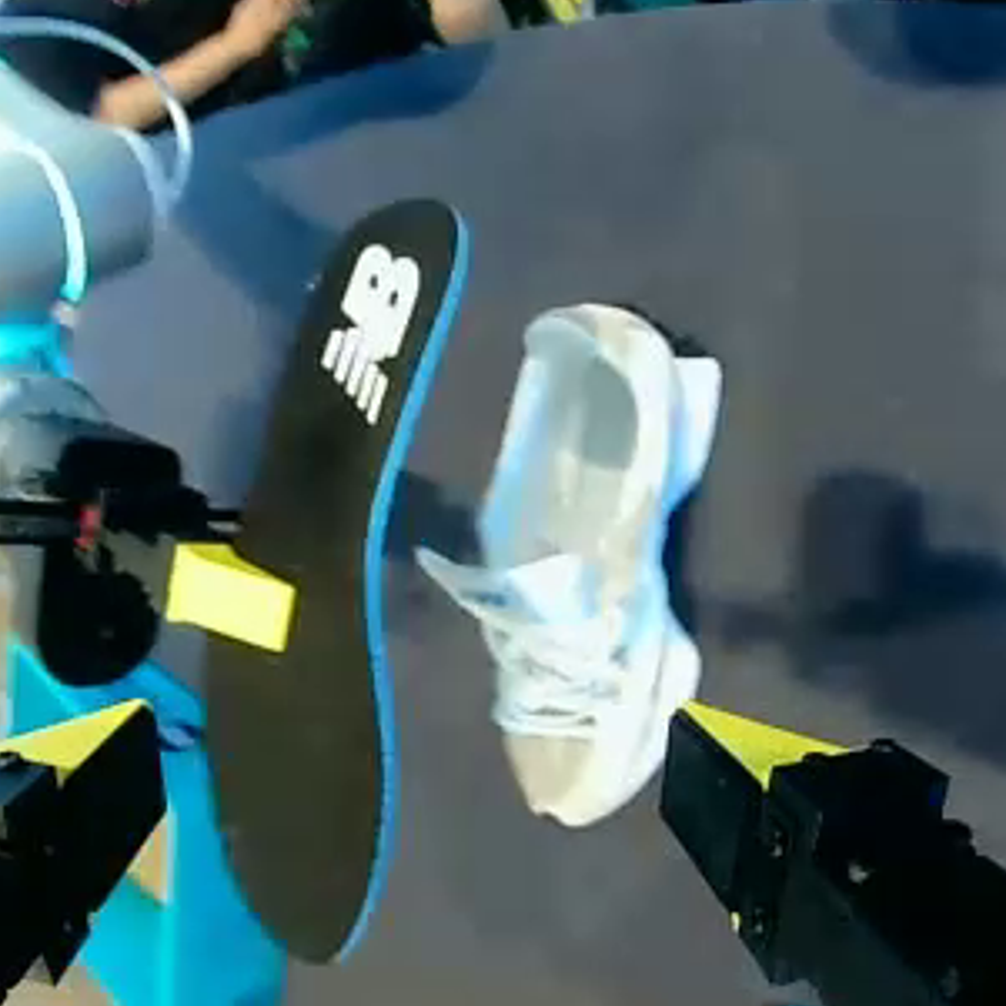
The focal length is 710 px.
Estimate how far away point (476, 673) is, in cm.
46.5
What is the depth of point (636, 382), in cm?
32.7
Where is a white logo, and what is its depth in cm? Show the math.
Position in the image: (379, 299)
Opposite edges: (348, 391), (394, 254)
Size in the image = √((394 − 348)² + (391 − 254)²) = 145 px
Physical size ≈ 4.8 cm
Distance from the camera = focal length × physical size / size in the image = 710 × 4.8 / 145 = 23.5 cm
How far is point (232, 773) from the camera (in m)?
0.223
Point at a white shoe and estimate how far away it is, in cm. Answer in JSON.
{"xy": [609, 429], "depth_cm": 39.3}
